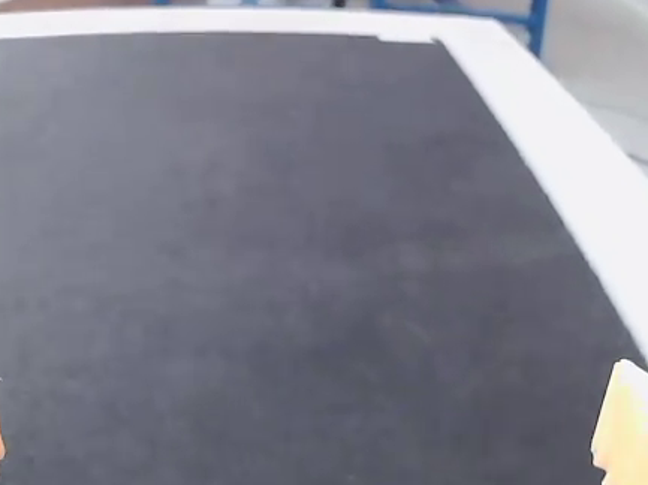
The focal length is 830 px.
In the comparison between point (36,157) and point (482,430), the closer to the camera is point (482,430).
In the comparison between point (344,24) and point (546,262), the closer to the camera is point (546,262).
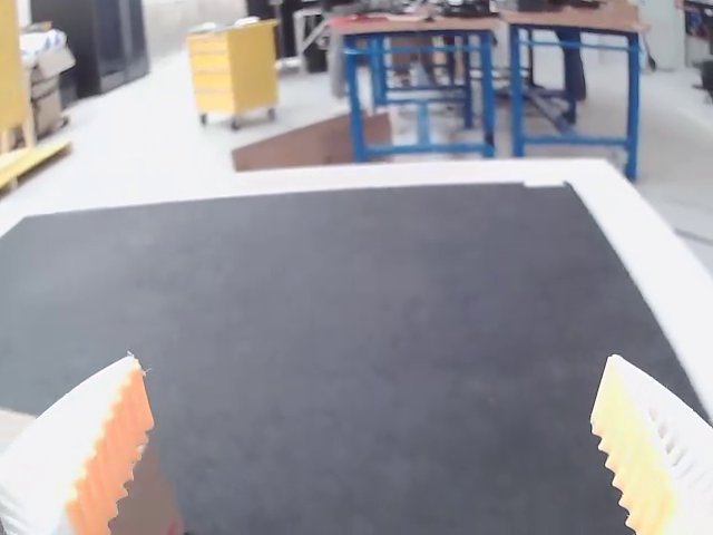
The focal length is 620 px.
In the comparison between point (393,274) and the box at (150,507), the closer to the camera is the box at (150,507).
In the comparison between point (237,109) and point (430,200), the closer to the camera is point (430,200).
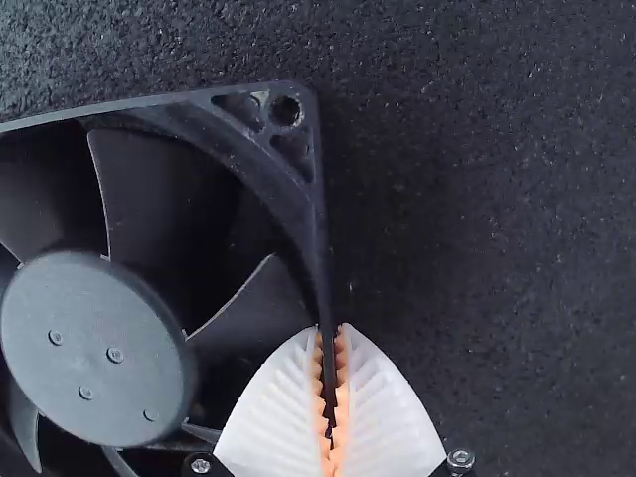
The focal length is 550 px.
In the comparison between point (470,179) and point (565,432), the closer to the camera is point (470,179).
